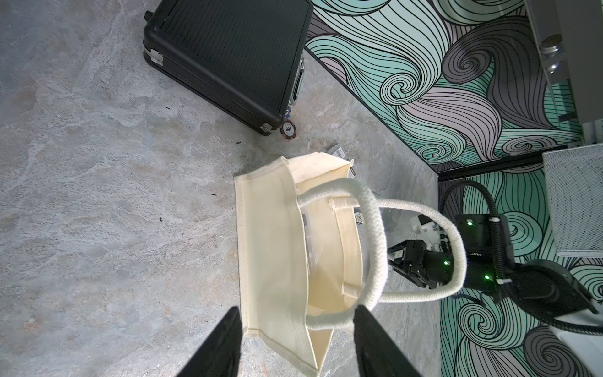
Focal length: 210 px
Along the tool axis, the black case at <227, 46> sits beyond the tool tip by 0.323 metres.
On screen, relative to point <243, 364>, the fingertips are higher.
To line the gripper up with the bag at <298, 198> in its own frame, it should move 0.001 metres right and 0.028 metres down.
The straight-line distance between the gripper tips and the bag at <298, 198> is 0.154 metres.
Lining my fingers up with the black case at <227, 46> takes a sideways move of 0.108 metres left.
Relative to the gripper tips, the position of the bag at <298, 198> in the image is higher.
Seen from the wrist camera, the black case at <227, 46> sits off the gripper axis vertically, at 0.129 metres up.
